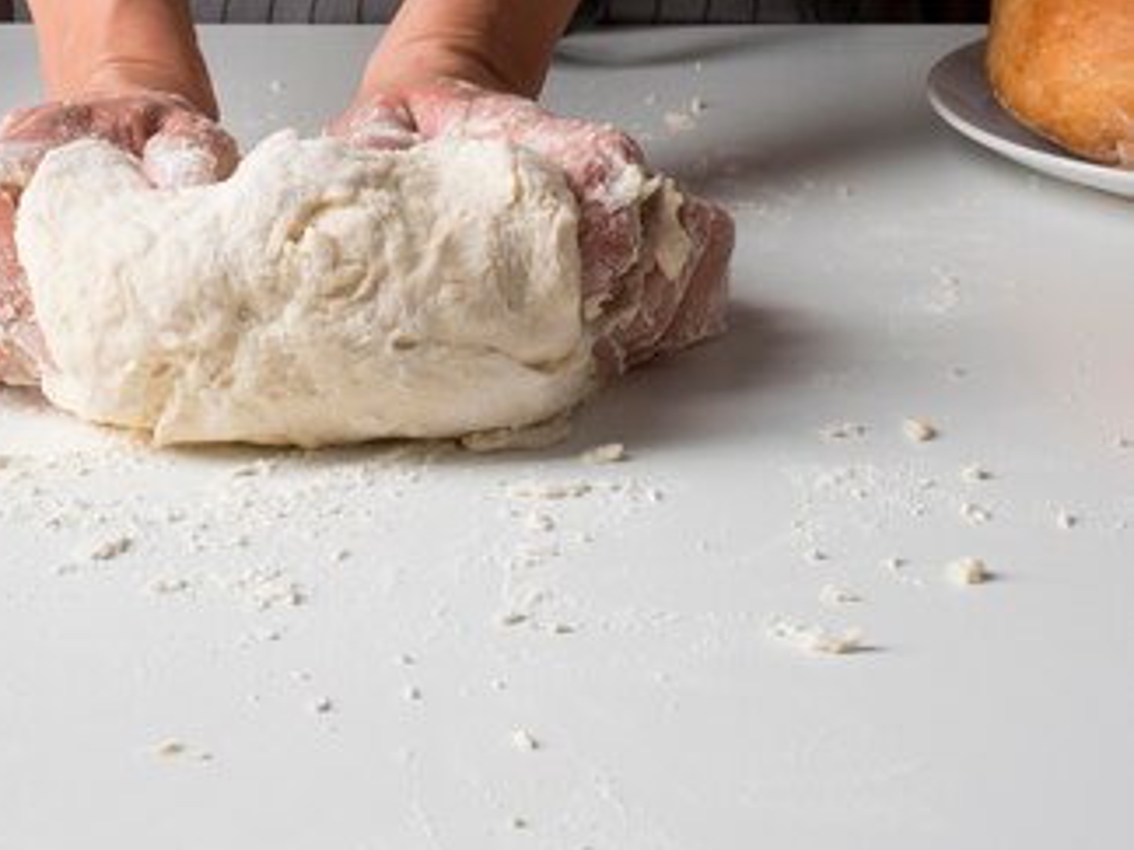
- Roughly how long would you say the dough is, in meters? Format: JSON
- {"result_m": 0.20}
